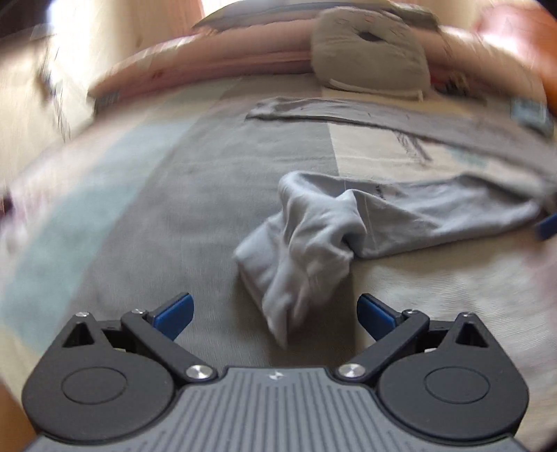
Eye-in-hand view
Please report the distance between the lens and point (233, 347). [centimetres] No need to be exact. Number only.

15

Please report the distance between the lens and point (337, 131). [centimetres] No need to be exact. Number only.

34

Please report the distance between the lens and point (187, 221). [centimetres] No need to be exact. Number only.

23

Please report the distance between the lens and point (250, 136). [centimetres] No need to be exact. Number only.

35

